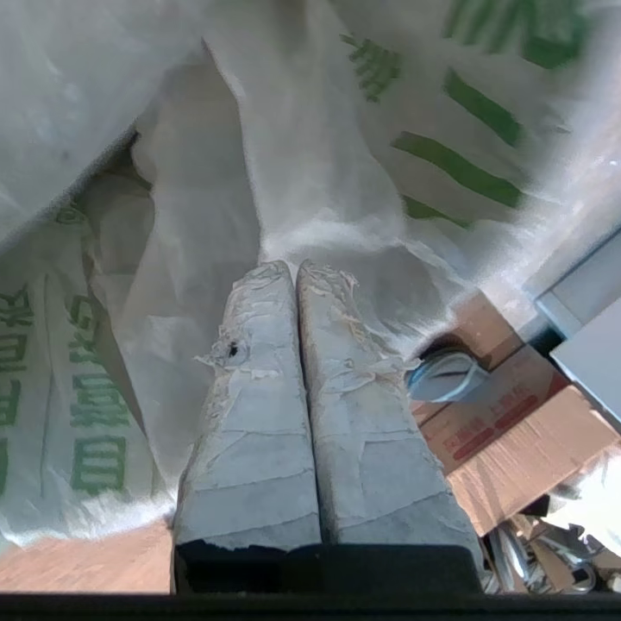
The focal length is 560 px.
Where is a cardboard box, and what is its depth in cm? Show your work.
Position in the image: (536, 455)
Opposite edges: (508, 430), (551, 488)
Span in pixels = sqrt((551 - 508)**2 + (488 - 430)**2) = 72 px
True span ~ 11.4 cm
Depth = focal length * true span / span in pixels = 560 * 11.4 / 72 = 88.7 cm
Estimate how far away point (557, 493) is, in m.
0.978
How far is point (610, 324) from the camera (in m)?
0.809
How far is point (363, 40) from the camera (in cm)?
16.7
